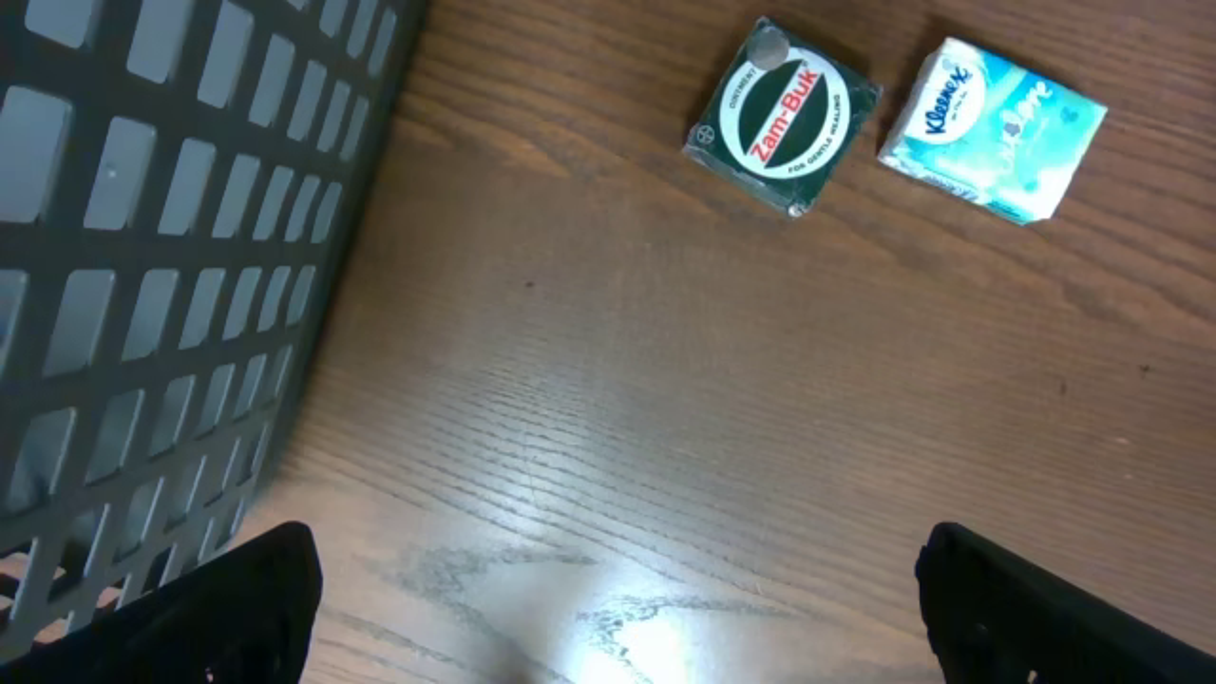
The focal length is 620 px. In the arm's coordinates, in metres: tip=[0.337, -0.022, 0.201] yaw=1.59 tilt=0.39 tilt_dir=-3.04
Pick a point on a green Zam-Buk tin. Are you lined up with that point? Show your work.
Green Zam-Buk tin: pixel (791, 105)
Spot straight below the gripper: (625, 384)
Offset right in the image ≈ 0.069 m
Offset up in the image ≈ 0.126 m
Image right, in the arm's axes = (cos(yaw), sin(yaw)) = (cos(1.59), sin(1.59)) = (-0.019, 1.000)
Image up, in the arm's axes = (-sin(yaw), cos(yaw)) = (-1.000, -0.019)
Move = offset right · image right + offset up · image up = 0.069 · (-0.019, 1.000) + 0.126 · (-1.000, -0.019) = (-0.127, 0.067) m
Target = tip + move = (0.337, -0.022) + (-0.127, 0.067) = (0.210, 0.045) m
Distance to move = √((-0.127)² + 0.067²) = 0.144 m
Lined up (within 0.02 m)? 0.144 ≥ 0.02, so no
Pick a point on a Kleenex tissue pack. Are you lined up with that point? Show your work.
Kleenex tissue pack: pixel (994, 130)
Spot straight below the gripper: (625, 384)
Offset right in the image ≈ 0.154 m
Offset up in the image ≈ 0.115 m
Image right, in the arm's axes = (cos(yaw), sin(yaw)) = (cos(1.59), sin(1.59)) = (-0.019, 1.000)
Image up, in the arm's axes = (-sin(yaw), cos(yaw)) = (-1.000, -0.019)
Move = offset right · image right + offset up · image up = 0.154 · (-0.019, 1.000) + 0.115 · (-1.000, -0.019) = (-0.118, 0.152) m
Target = tip + move = (0.337, -0.022) + (-0.118, 0.152) = (0.219, 0.130) m
Distance to move = √((-0.118)² + 0.152²) = 0.192 m
Lined up (within 0.02 m)? 0.192 ≥ 0.02, so no
